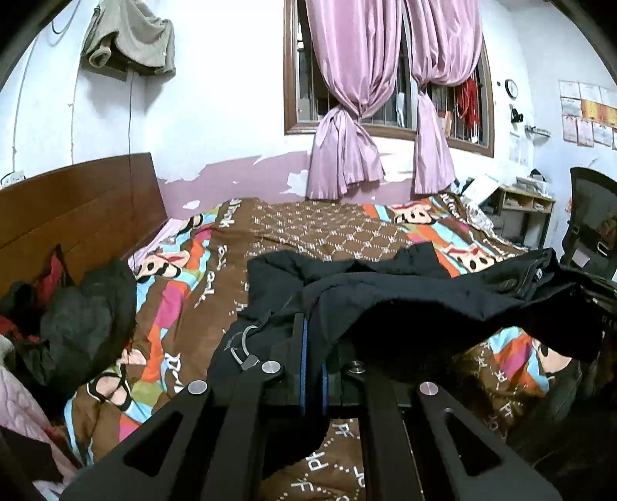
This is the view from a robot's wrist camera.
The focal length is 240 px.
<question>At what distance from the camera does the spot at pixel [203, 121] appear? Tell me briefly.</question>
<answer>116.0 cm from the camera.</answer>
<question>At what distance from the camera does the spot at pixel [165, 285] appear? Tell me briefly.</question>
<answer>62.8 cm from the camera.</answer>
<question>At what distance from the camera does the spot at pixel [437, 153] appear? Tell me briefly.</question>
<answer>136.5 cm from the camera.</answer>
<question>At what distance from the camera does the spot at pixel [199, 101] appear? Tell me briefly.</question>
<answer>109.4 cm from the camera.</answer>
<question>At what distance from the camera does the spot at pixel [276, 116] appear? Tell me briefly.</question>
<answer>122.9 cm from the camera.</answer>
<question>At what distance from the camera does the spot at pixel [455, 409] appear? Tell me briefly.</question>
<answer>5.2 cm from the camera.</answer>
<question>What's the z-distance of the spot at pixel [407, 145] from the camera? Tell me briefly.</question>
<answer>Depth: 140.1 cm.</answer>
<question>What's the distance between the spot at pixel [437, 153] and the spot at pixel [199, 101]? Tell me briefly.</question>
<answer>161.3 cm</answer>
